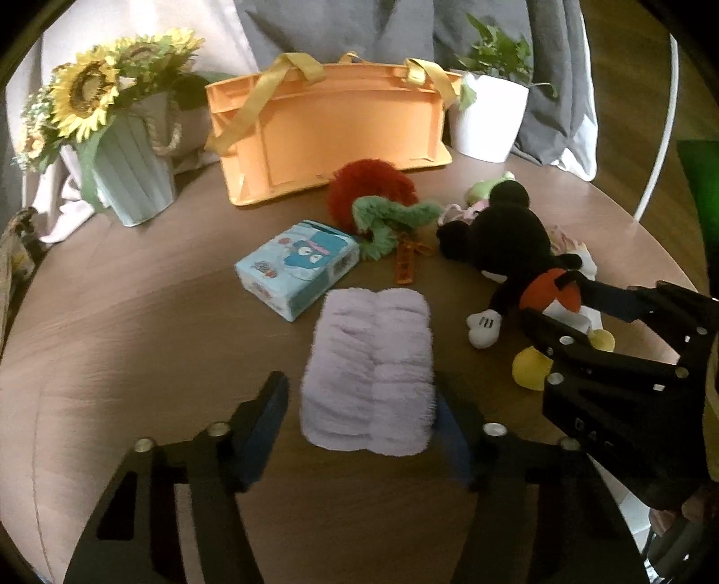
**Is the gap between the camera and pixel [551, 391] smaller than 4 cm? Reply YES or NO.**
NO

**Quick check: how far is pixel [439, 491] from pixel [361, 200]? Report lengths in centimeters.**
18

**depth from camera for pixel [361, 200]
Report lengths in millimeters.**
178

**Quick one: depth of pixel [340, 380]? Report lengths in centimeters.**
10

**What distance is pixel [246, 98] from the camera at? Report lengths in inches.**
7

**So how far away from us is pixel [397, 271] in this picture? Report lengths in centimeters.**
20

